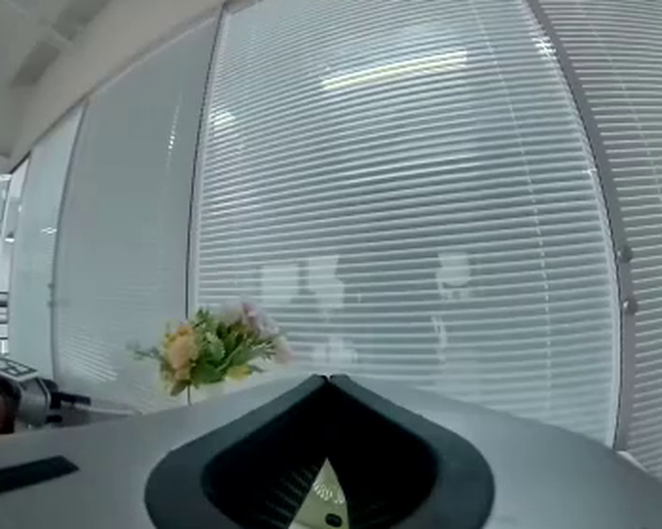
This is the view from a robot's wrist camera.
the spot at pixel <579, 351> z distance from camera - 45.6 centimeters
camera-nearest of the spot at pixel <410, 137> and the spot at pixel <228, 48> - The spot at pixel <410, 137>
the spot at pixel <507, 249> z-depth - 51.6 centimeters
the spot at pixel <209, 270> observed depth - 76.7 centimeters
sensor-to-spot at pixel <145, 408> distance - 84.8 centimeters
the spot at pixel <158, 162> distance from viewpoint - 87.8 centimeters
